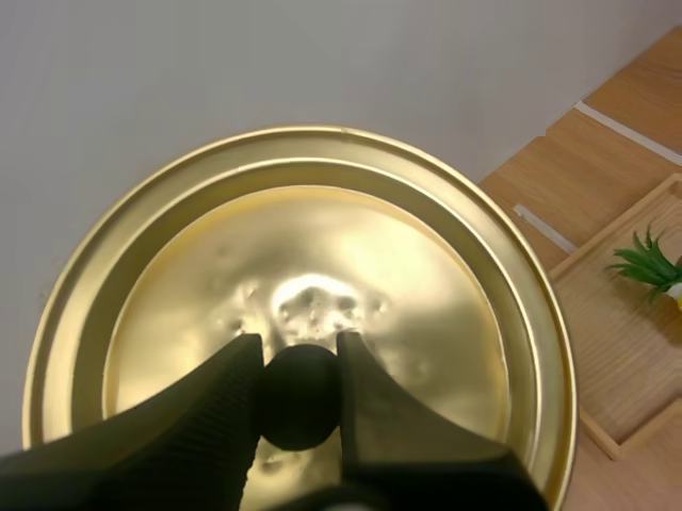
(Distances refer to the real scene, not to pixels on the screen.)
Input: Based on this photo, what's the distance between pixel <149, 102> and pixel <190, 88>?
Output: 2.5 centimetres
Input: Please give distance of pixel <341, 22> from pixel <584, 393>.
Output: 38.6 centimetres
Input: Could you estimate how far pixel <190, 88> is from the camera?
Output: 24.7 centimetres
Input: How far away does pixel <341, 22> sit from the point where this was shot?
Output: 27.6 centimetres
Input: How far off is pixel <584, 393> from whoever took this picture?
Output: 39.1 centimetres
